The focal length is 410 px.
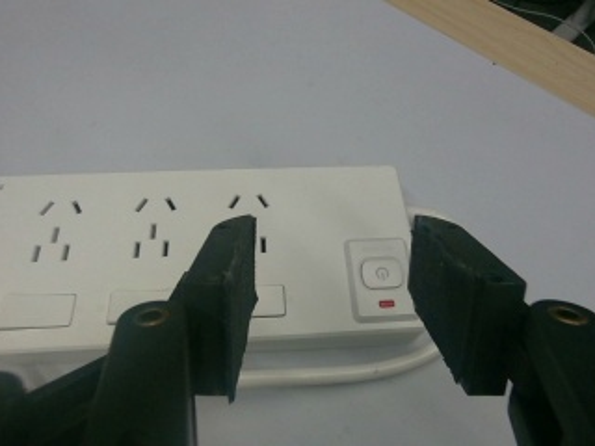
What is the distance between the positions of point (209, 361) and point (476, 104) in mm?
263

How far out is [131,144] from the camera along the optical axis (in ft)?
0.790

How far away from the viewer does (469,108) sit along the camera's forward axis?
271 millimetres

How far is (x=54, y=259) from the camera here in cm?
17.7

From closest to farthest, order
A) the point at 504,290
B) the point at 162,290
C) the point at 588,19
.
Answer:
1. the point at 504,290
2. the point at 162,290
3. the point at 588,19

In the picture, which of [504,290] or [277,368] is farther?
[277,368]

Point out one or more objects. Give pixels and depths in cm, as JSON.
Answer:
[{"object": "power button", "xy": [380, 274], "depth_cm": 18.0}]

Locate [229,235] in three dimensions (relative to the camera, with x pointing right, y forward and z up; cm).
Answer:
(-1.6, 9.5, -0.3)

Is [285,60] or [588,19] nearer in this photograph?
[285,60]

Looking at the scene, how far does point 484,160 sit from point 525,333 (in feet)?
0.668

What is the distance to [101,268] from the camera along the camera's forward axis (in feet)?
0.579

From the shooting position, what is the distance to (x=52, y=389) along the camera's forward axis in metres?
0.063

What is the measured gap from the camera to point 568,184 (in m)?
0.245

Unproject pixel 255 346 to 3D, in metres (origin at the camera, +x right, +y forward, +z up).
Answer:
(-0.018, 0.172, -0.053)

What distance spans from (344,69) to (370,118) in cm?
4.7

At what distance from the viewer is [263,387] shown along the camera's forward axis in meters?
0.177

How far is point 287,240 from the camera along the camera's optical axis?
7.41 inches

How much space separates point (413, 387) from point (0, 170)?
24.8 centimetres
